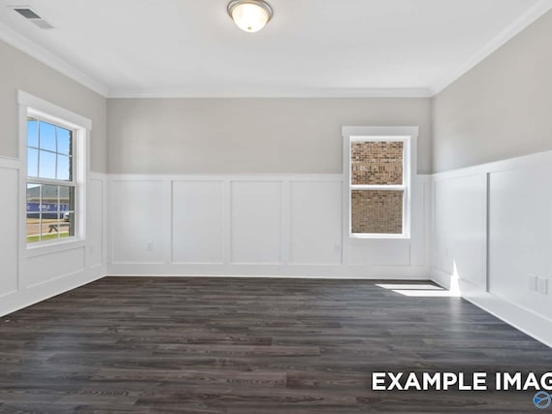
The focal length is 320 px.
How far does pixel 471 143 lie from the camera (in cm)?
338

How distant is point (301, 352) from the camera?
7.23 feet

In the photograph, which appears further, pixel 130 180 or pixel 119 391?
pixel 130 180

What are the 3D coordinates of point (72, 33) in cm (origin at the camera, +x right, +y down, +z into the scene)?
(-191, -163, 307)

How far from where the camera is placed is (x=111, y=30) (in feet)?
9.83

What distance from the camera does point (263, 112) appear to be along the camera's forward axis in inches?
177

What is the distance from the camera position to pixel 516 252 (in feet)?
8.67

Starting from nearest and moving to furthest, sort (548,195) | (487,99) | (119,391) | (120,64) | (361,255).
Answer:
1. (119,391)
2. (548,195)
3. (487,99)
4. (120,64)
5. (361,255)

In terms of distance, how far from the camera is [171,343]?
2.37 metres

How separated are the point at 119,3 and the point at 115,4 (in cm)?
4

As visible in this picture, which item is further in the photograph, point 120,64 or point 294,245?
point 294,245

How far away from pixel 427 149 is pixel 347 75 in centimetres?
157

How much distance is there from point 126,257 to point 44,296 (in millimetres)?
1183

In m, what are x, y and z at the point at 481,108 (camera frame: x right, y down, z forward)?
(2.12, -1.02, 3.22)

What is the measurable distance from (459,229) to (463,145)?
0.95 meters

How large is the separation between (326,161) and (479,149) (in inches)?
73.2

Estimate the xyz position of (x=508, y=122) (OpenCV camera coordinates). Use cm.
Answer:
(209, -76, 280)

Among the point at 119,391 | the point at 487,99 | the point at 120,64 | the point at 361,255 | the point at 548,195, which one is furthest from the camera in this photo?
the point at 361,255

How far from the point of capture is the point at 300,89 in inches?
173

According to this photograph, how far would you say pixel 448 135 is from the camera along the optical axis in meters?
3.90

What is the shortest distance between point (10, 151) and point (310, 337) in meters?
3.23

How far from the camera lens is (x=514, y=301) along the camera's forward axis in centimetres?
266

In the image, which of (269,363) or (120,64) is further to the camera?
(120,64)
